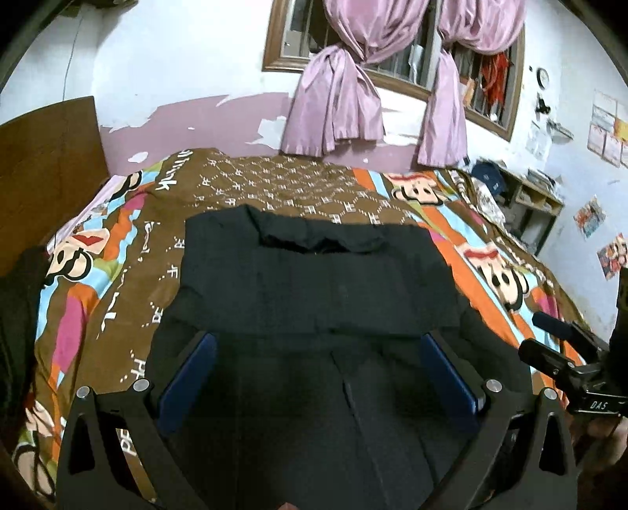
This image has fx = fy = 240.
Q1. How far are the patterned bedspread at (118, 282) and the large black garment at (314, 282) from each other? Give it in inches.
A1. approx. 15.9 in

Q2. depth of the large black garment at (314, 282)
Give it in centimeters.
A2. approx. 33.5 cm

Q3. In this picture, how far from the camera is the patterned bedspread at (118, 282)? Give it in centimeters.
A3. approx. 37.1 cm

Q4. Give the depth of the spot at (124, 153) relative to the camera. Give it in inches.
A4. approx. 33.6 in

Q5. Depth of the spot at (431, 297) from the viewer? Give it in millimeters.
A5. approx. 373 mm

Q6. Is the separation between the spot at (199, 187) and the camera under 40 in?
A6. yes

